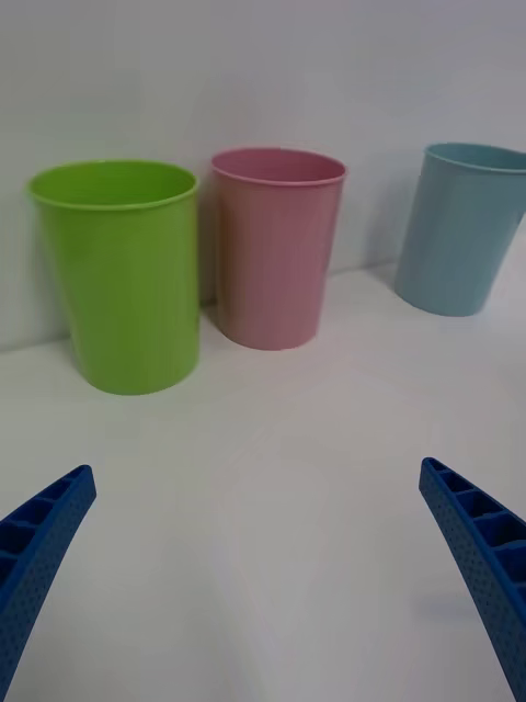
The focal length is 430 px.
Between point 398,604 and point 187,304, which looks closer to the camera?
point 398,604

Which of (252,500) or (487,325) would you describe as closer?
(252,500)

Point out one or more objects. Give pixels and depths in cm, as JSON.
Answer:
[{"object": "pink bin", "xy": [277, 247], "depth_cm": 49.6}]

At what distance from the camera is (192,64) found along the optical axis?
1.576ft

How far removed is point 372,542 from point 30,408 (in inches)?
15.19

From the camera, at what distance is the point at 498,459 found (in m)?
0.434

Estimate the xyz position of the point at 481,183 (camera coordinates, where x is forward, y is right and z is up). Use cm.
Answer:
(56.3, 29.0, 22.4)

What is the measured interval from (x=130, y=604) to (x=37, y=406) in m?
0.267

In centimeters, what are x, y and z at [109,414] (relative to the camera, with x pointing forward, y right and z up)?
(48.0, -17.0, -6.8)

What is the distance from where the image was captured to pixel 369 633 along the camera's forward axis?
297 millimetres

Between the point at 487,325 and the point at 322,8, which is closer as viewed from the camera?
the point at 322,8

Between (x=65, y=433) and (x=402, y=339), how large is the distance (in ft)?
1.507

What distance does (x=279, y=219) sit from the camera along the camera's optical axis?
1.558 ft

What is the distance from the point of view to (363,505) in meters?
0.385

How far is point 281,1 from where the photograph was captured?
487 millimetres

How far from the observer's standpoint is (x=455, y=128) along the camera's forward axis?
0.704m

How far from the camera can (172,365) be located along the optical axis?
502 millimetres

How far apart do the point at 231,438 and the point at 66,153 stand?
1.185 ft
